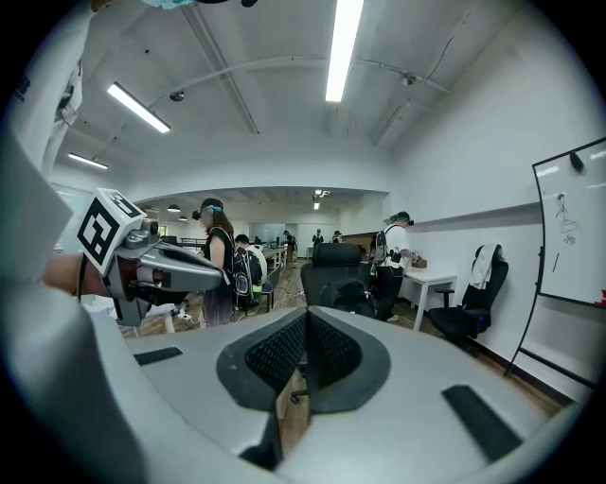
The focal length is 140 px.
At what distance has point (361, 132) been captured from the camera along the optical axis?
2.422 meters

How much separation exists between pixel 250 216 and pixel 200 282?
5603 millimetres

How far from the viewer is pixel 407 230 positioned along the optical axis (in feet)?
7.721

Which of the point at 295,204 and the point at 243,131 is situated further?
the point at 295,204

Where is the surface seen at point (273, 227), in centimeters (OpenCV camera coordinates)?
(-128.9, -42.3, 541.0)

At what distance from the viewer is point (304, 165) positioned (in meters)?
2.561

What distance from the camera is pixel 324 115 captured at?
2158 millimetres

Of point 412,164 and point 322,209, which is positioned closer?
point 412,164

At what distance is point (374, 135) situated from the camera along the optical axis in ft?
7.691

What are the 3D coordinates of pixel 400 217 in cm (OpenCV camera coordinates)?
(126.0, -27.6, 172.3)

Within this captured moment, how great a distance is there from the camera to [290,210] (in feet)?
17.154

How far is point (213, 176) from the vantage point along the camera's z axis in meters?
2.593

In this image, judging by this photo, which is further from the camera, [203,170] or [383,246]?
[203,170]

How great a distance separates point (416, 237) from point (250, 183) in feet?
10.525

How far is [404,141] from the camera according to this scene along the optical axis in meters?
2.028

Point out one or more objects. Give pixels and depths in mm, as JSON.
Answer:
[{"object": "chair", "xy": [336, 265], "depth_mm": 1032}]

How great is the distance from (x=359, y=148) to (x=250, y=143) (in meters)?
2.253

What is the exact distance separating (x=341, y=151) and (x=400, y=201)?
1494 mm
